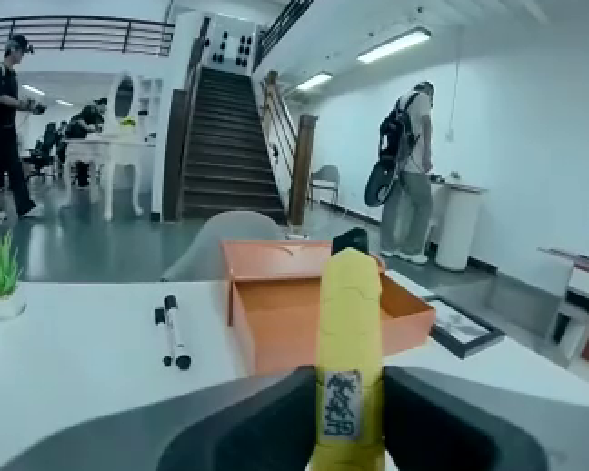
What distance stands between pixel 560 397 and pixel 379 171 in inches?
89.09

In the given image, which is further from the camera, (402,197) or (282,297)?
(402,197)

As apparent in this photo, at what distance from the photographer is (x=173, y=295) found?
1.421 ft

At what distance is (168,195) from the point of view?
9.151 feet

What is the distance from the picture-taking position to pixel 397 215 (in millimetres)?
2400

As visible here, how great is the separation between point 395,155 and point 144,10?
7.150m

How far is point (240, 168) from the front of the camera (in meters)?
3.848

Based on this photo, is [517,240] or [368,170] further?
[368,170]

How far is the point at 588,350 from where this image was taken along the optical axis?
1.194m

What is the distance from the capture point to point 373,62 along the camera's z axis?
3.807 m

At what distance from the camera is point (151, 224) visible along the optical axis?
9.052 ft

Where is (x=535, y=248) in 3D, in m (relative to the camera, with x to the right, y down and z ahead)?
(1.955, 0.114, 1.723)

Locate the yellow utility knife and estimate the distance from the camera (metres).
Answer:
(349, 404), 0.095 metres

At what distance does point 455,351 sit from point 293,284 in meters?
0.245

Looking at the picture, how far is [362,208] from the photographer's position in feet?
13.447

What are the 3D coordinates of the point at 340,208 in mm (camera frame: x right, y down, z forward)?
(789, -473, 4667)

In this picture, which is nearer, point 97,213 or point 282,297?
point 282,297

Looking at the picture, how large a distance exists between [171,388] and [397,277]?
0.490m
